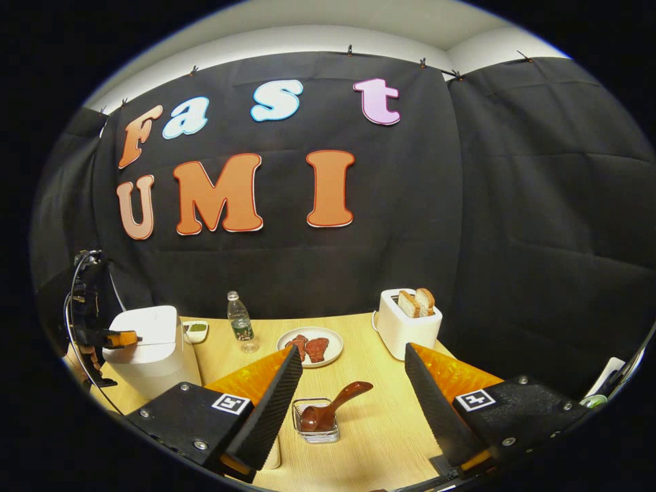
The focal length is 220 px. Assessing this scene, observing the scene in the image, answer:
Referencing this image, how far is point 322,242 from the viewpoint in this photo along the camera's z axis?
0.743 m

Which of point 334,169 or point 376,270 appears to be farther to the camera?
point 376,270

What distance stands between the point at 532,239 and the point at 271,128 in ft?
3.118

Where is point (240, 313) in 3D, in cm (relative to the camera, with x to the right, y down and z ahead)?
(-24.2, 20.7, 53.9)

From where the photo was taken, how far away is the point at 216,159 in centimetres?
63.6

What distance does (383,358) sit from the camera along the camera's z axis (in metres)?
0.494

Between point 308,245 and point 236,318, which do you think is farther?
point 308,245

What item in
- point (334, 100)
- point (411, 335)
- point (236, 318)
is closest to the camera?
point (411, 335)

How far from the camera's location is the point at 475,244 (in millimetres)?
690

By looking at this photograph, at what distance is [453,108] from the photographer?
0.668 metres

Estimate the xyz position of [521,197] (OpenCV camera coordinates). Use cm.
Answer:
(61.5, -18.5, 47.9)

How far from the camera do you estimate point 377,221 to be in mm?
742

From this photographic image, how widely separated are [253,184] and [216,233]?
231 mm

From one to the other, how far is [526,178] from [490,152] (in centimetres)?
18.7

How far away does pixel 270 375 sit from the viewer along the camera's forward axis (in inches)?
3.91

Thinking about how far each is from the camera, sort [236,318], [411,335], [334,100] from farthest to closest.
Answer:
[334,100], [236,318], [411,335]

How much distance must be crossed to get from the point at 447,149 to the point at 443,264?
0.544 meters

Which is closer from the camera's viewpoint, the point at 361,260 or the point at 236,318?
the point at 236,318

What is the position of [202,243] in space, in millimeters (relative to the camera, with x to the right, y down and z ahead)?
(-455, -12, 698)

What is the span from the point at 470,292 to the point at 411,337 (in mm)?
458

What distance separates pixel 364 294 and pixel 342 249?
0.217m

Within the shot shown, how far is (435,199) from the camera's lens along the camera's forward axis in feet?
2.428

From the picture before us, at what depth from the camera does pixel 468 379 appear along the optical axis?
2.90 inches
